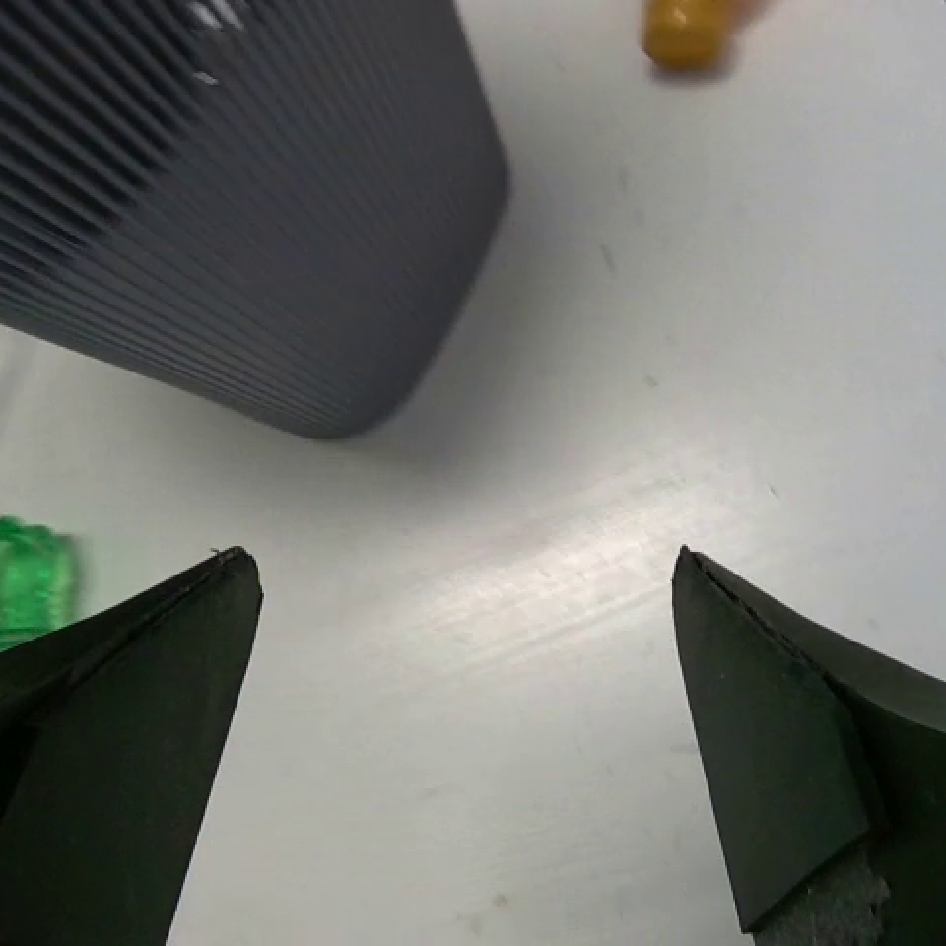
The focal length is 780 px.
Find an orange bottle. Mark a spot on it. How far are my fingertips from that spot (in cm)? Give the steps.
Where the fingertips would meet: pixel (464, 571), depth ≈ 14.9 cm
Orange bottle: pixel (686, 30), depth ≈ 35.8 cm
Ahead = object depth - fingertip depth = 35.8 - 14.9 = 20.9 cm
Right of the fingertips ≈ 9.5 cm
Down from the fingertips ≈ -22.9 cm
Total distance = √(ahead² + right² + down²) = √(20.9² + 9.5² + (-22.9)²) = 32.4 cm
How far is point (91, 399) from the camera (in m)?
0.454
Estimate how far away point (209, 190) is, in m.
0.219
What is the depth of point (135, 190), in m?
0.203
